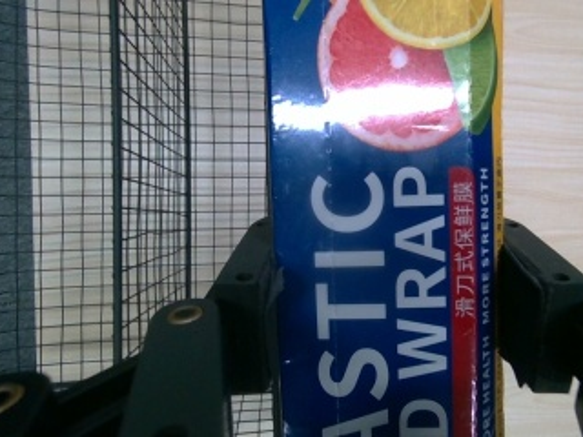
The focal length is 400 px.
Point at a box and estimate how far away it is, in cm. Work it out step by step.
Pixel: (383, 70)
Edges: (273, 219), (499, 217)
Apparent span = √((499 − 273)² + (219 − 217)²) = 226 px
Actual span ≈ 4.6 cm
Depth = focal length × actual span ÷ apparent span = 400 × 4.6 ÷ 226 = 8.1 cm
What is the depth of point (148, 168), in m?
0.311
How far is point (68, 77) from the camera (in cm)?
30.4
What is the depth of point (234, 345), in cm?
7.4
